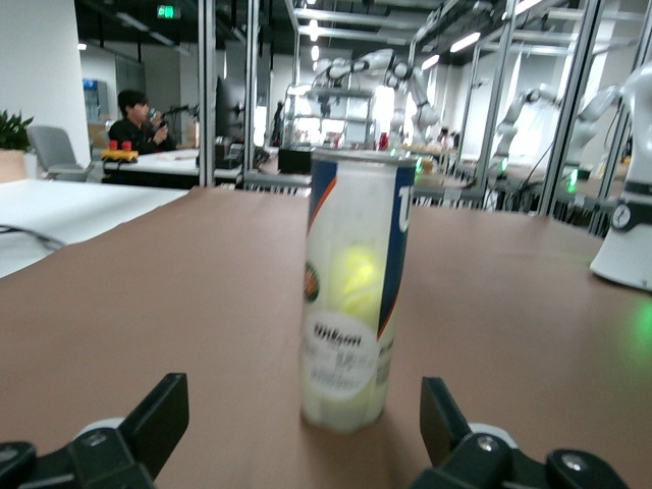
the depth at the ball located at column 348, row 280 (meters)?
about 0.266m
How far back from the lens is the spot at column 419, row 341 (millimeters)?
about 457mm
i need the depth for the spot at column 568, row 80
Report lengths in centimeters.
about 126.4cm
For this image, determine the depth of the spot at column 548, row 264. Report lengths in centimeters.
about 80.0cm
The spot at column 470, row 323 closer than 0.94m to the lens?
yep
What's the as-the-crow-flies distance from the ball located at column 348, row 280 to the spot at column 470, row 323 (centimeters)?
about 31.0cm
